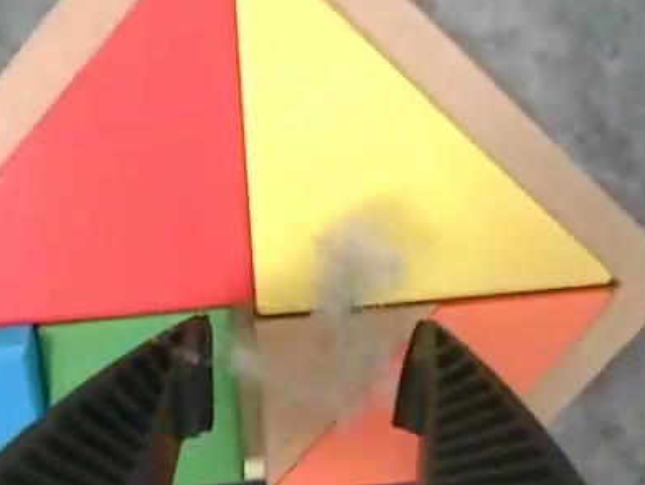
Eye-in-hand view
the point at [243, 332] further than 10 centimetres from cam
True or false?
true
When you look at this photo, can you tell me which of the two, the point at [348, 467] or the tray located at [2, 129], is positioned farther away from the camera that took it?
the point at [348, 467]
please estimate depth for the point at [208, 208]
roughly 13.4 centimetres
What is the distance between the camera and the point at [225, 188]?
roughly 13.3 centimetres
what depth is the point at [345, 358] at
roughly 14.3 centimetres
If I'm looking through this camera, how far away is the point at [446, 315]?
roughly 14.4 centimetres
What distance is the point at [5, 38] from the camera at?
roughly 12.9 centimetres
